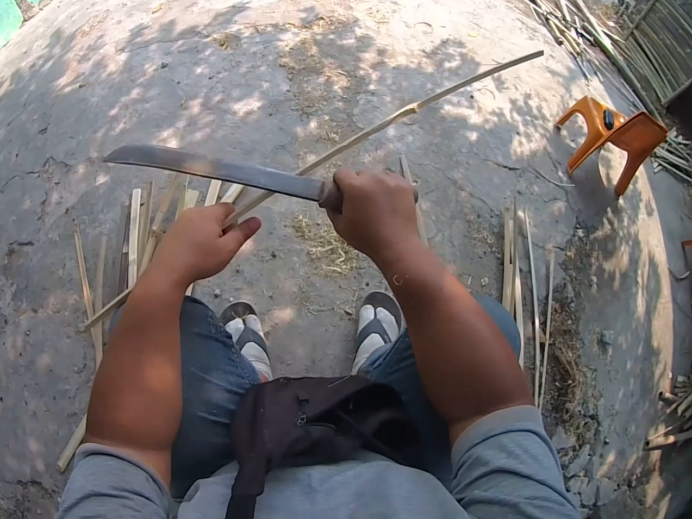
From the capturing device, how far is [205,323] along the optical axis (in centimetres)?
38.0

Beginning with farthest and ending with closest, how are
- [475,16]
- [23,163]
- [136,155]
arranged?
[475,16]
[23,163]
[136,155]

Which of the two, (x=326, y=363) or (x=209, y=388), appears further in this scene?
(x=326, y=363)

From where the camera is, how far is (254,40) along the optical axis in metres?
1.032

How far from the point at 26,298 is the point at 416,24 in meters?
1.776

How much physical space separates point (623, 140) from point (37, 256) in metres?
1.922

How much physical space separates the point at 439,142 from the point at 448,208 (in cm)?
22.6

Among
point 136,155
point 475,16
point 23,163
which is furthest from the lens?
point 475,16

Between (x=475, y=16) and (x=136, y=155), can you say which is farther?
(x=475, y=16)

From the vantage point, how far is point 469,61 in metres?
1.158

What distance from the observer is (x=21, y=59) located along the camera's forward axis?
2.821 ft

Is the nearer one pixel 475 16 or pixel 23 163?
pixel 23 163

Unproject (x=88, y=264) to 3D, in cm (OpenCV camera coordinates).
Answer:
(-64.8, 1.7, 66.5)

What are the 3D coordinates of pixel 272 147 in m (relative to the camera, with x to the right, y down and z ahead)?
(-0.201, -0.312, 0.882)

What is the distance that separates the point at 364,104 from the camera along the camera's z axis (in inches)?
39.45

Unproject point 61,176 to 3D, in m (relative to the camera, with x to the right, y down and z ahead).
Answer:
(-0.866, -0.258, 0.728)

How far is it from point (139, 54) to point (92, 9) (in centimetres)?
84.4

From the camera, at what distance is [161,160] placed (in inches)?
13.57

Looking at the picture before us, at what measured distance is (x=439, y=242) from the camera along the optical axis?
2.947 feet

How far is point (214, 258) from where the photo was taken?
33.4 centimetres

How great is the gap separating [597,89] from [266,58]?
180.9 centimetres

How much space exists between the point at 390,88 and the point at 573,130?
2.810ft

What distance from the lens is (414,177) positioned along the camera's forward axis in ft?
3.052
